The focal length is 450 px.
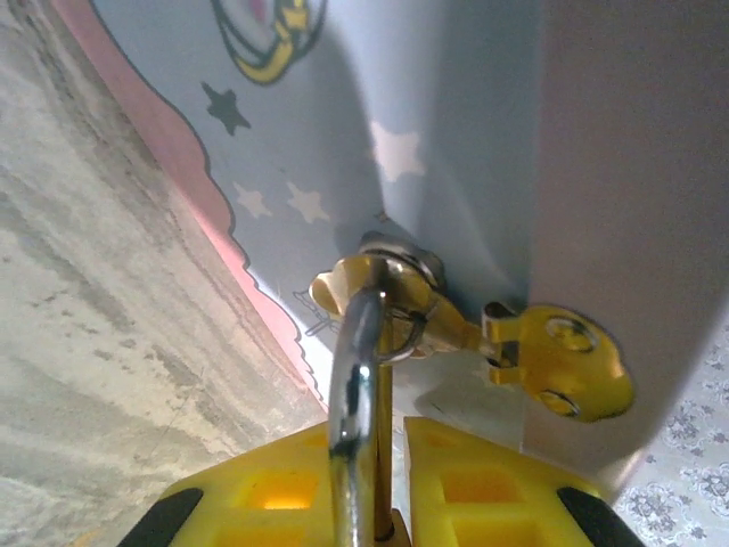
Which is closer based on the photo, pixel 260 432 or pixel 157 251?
pixel 157 251

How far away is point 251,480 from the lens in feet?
0.22

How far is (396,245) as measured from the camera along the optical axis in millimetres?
61

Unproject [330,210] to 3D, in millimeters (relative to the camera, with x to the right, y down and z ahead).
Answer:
(-4, -9, 63)

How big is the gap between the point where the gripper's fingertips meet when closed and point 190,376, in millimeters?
40

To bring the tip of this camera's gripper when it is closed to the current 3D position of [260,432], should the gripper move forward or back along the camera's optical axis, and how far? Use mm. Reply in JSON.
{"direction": "forward", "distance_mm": 27}

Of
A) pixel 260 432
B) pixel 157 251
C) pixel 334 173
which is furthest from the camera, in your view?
pixel 260 432

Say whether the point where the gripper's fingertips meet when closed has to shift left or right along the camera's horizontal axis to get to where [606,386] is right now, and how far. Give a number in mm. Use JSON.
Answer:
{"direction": "right", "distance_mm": 28}

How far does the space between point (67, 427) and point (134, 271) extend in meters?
0.03

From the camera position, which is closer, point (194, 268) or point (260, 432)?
point (194, 268)

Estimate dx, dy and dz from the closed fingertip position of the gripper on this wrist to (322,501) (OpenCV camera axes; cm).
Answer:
(-0.7, -0.4, -3.3)

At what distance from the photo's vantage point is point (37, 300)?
6.4cm

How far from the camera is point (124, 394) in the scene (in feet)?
0.27

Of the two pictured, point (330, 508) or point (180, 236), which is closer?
point (330, 508)

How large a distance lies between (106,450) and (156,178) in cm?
5.1

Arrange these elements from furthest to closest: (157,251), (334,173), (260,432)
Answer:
(260,432) → (157,251) → (334,173)

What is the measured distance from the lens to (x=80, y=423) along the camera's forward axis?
0.08m

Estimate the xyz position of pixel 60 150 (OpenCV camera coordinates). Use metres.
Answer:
(-0.042, -0.017, 0.061)

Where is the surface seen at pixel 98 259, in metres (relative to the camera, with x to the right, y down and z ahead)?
(-0.042, -0.002, 0.070)

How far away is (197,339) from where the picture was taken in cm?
9.3

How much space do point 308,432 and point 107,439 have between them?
37 millimetres

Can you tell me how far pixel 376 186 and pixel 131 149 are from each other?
1.64 inches

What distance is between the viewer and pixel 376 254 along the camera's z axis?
6.1 cm

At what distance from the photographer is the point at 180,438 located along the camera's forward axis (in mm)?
97

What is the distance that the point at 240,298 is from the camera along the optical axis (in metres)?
0.10

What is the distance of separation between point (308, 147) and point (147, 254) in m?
0.04
